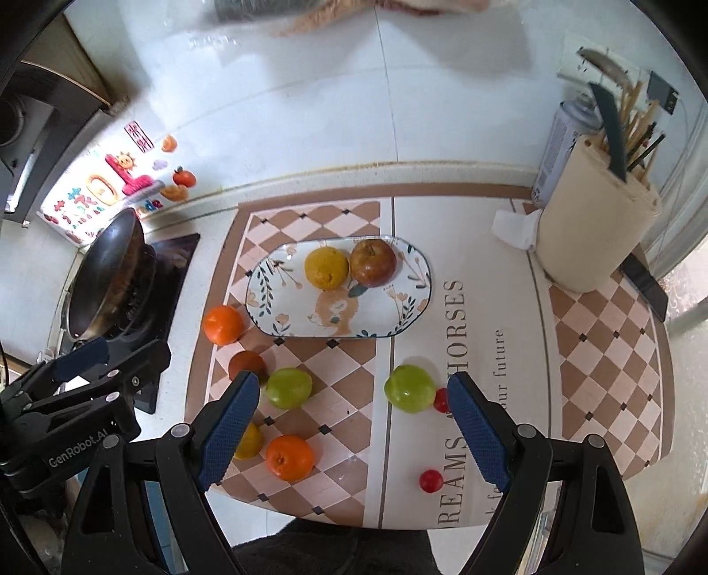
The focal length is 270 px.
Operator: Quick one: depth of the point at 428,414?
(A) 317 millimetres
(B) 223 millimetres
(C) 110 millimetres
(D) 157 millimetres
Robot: (A) 317 millimetres
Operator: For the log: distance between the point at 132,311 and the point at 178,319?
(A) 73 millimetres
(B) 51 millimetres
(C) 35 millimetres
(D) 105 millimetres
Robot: (D) 105 millimetres
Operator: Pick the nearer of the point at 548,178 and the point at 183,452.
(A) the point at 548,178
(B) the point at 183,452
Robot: (B) the point at 183,452
